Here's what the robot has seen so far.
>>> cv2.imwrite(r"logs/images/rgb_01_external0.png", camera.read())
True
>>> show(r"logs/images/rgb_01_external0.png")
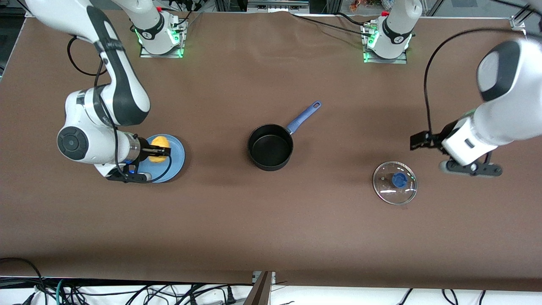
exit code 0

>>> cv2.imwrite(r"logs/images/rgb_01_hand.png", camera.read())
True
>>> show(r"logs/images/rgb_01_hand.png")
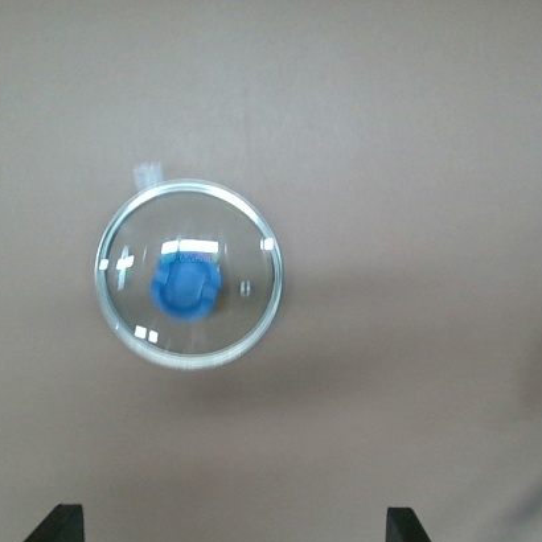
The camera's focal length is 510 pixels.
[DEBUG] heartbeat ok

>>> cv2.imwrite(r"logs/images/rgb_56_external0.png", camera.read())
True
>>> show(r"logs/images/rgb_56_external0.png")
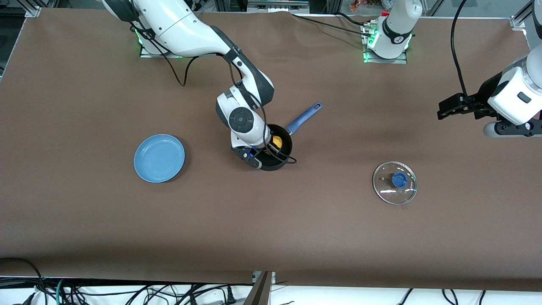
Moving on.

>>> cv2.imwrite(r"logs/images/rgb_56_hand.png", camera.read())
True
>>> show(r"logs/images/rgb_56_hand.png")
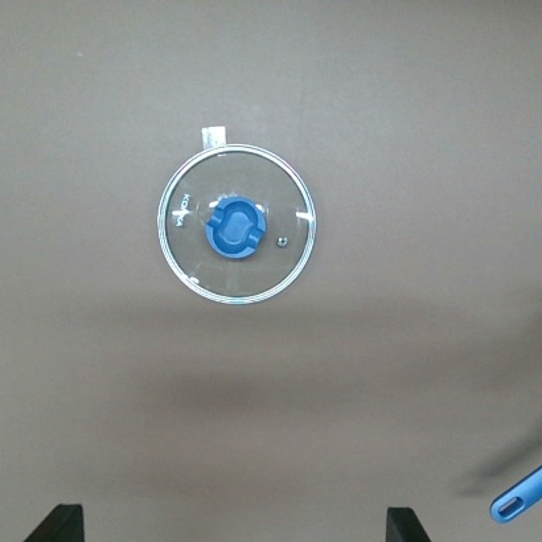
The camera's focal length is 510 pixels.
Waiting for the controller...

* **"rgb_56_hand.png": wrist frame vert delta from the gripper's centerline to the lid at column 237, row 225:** 12.9 centimeters up.
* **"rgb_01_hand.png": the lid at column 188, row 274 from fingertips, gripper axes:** 5.9 centimeters left, 7.9 centimeters up, 28.0 centimeters forward.
